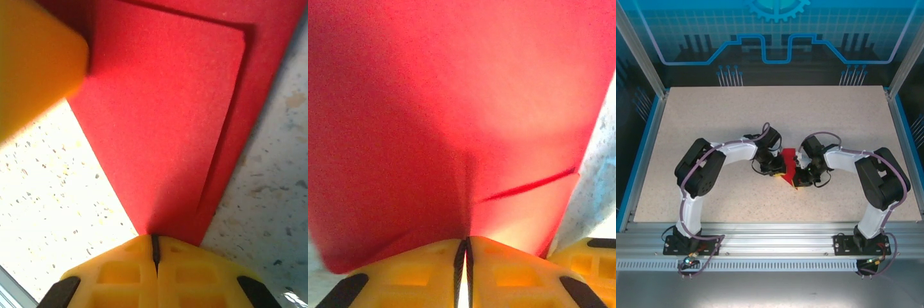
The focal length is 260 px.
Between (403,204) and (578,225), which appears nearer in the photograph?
(403,204)

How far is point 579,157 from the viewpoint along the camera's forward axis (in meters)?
0.11

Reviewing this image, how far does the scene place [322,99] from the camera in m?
0.05

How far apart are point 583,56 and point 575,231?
10.4 centimetres

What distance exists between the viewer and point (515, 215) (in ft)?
0.33

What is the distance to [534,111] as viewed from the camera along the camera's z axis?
8.0 cm

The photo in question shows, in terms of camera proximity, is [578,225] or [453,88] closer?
[453,88]

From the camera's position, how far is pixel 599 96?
0.10m

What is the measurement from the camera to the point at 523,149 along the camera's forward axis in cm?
8.5

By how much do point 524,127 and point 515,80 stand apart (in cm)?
1.6

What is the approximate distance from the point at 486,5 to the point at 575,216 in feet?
0.38

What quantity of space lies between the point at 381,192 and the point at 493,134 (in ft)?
0.12

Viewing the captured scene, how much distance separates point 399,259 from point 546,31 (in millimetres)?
74

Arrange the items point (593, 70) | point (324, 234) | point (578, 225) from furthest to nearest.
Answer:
point (578, 225) → point (593, 70) → point (324, 234)

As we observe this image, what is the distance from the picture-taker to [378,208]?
6.6 cm

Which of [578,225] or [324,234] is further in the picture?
[578,225]

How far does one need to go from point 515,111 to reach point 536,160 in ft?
0.08

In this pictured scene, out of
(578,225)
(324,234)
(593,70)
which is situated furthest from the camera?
(578,225)

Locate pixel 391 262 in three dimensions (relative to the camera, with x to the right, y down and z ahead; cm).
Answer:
(-1.9, 2.9, 6.9)

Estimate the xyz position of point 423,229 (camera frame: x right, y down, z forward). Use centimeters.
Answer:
(-1.2, 2.3, 7.8)

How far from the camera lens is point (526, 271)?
0.07m

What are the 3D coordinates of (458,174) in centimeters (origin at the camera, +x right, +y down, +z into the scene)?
(-0.1, 0.6, 7.6)

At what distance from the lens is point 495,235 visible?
9.9 centimetres
